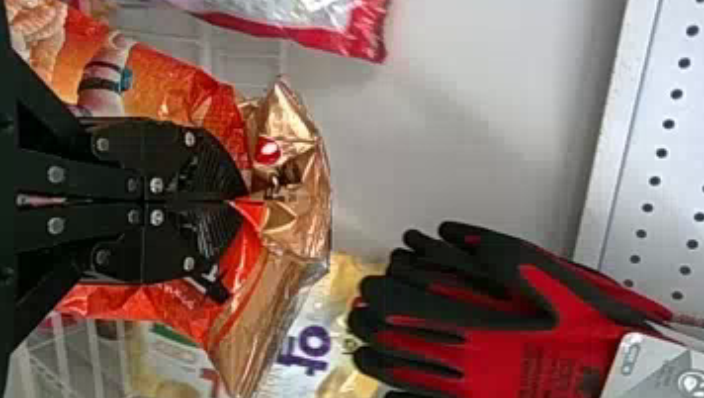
i need the depth for the yellow bag near [347, 383]
Answer:
0.355 metres
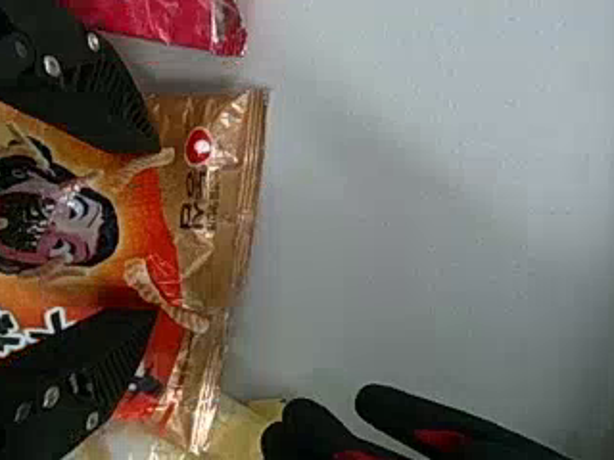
i need the depth for the spot at pixel [595, 296]
Answer:
0.138 metres
